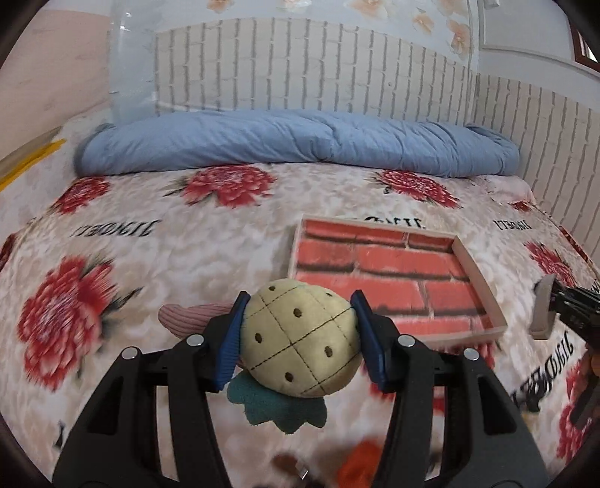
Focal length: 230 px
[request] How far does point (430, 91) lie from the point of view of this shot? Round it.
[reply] About 96cm.
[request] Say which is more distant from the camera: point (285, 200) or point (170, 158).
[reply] Looks like point (170, 158).
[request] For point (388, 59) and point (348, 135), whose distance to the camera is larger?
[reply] It's point (388, 59).
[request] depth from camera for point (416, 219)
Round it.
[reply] It's roughly 50cm from the lens.
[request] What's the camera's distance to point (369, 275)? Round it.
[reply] 34cm or so.
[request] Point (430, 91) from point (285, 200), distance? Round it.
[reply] Straight line: 116cm.
